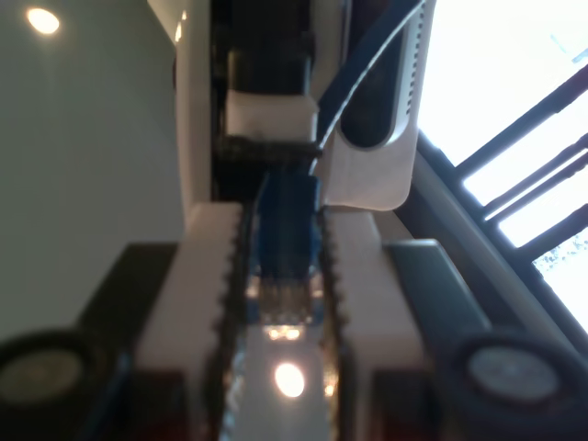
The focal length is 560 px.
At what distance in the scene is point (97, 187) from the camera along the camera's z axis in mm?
2482

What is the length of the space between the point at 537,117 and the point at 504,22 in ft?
1.444

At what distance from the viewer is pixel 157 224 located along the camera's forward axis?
100.45 inches

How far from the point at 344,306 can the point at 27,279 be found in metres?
2.487

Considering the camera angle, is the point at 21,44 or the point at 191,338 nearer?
the point at 191,338

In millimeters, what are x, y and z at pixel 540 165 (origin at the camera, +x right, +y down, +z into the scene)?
(1103, -259, 2501)

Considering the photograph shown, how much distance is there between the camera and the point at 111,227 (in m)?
2.483

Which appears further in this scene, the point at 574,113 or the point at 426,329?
the point at 574,113

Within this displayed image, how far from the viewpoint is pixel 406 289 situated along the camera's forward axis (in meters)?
0.091

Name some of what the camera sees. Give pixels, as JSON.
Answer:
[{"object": "thin bright-blue cable", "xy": [286, 231]}]

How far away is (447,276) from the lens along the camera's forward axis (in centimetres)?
9.5

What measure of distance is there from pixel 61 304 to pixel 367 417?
250.7cm

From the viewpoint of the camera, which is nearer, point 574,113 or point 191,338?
point 191,338

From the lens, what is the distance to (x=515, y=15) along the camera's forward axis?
8.085 ft

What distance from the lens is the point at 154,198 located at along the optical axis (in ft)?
8.375

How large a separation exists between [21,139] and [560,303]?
244.4cm

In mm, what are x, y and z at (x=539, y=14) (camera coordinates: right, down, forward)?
(1067, -904, 2429)

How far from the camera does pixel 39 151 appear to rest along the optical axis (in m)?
2.386
